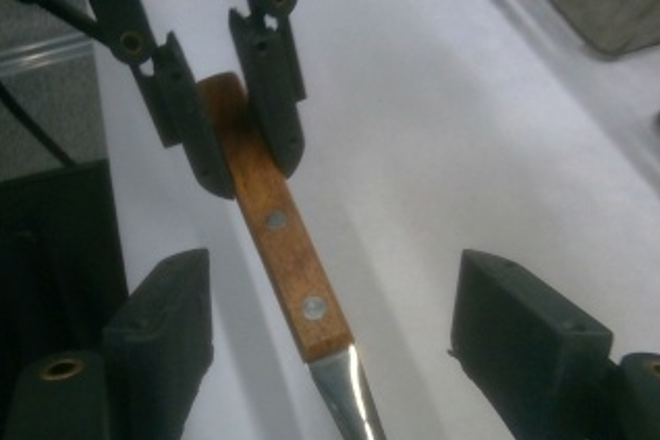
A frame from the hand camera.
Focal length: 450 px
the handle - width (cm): 1.3
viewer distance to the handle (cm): 11.0
